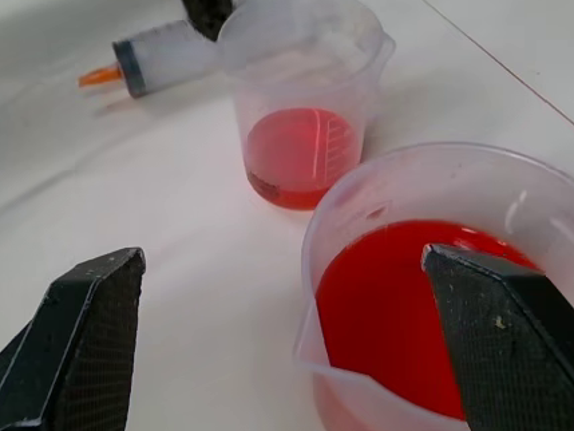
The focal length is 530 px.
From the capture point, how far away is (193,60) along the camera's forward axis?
34.1 centimetres

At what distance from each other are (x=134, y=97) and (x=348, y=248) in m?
0.21

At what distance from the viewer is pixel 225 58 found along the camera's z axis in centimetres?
25.7

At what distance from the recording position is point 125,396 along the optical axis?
84 millimetres

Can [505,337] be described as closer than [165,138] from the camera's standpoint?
Yes

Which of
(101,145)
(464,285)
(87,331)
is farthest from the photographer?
(101,145)

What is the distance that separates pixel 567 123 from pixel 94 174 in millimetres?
291

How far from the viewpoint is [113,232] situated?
0.959 ft

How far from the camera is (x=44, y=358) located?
0.06m

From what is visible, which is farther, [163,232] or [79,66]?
[79,66]

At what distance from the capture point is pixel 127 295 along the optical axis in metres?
0.09

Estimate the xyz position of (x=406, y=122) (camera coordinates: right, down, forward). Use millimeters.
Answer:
(74, -57, 337)

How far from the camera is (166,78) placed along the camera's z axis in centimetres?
34.2

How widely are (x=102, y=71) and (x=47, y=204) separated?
0.10m

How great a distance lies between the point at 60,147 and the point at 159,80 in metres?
0.08

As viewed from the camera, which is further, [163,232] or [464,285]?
[163,232]

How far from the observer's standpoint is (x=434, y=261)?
0.340 ft

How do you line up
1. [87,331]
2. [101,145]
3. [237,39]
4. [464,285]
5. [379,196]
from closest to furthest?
[87,331]
[464,285]
[379,196]
[237,39]
[101,145]

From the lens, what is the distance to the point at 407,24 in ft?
1.31

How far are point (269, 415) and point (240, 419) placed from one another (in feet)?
0.04

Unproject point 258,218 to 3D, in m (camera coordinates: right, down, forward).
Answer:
(-0.016, 0.002, 0.296)

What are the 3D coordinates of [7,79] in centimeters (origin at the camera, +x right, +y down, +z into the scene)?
(-20.7, -10.1, 37.5)
